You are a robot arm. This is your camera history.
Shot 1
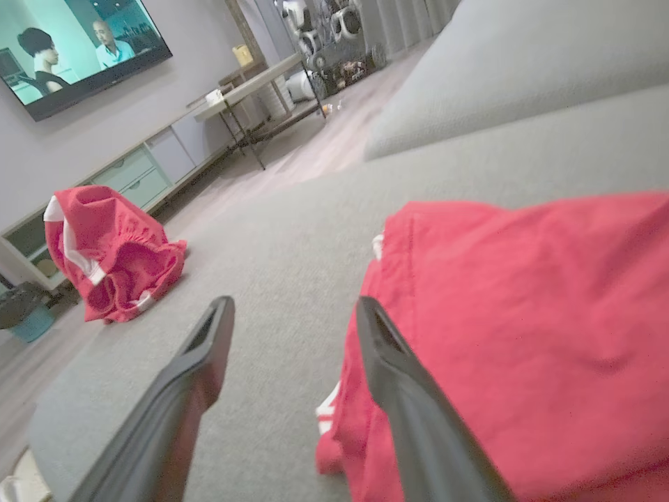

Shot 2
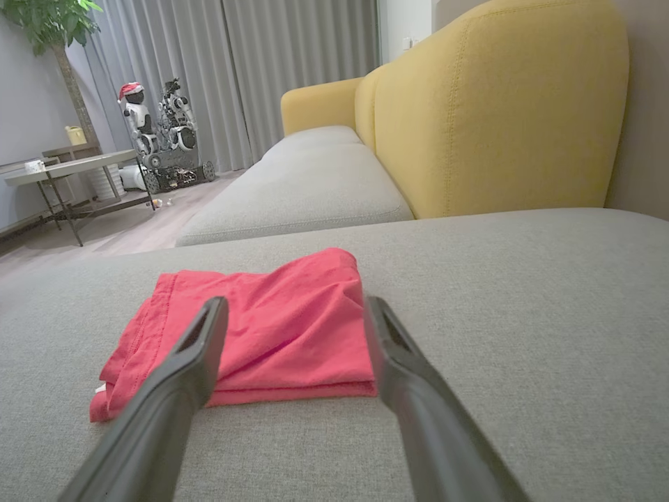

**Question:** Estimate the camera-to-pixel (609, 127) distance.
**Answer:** About 0.619m.

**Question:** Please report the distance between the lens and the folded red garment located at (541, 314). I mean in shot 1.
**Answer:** Its depth is about 0.151m.

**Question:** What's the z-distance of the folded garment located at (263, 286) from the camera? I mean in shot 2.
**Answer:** About 0.302m from the camera.

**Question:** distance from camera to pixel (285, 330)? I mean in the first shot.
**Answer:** 0.255m from the camera.

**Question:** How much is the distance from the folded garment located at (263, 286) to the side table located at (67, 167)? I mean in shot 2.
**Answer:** Straight line: 2.172m.

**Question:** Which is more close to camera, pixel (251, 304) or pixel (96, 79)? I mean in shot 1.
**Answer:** Pixel (251, 304) is closer to the camera.

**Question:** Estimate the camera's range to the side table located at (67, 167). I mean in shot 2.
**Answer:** It's 1.824m away.

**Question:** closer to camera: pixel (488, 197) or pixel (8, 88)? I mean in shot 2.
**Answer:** Should be pixel (488, 197).

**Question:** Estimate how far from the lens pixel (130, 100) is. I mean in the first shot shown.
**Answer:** Somewhere near 2.443m.

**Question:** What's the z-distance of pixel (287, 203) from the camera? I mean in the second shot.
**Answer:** That's 0.800m.

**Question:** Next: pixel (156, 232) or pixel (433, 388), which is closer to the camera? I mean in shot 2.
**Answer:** Pixel (433, 388) is in front.

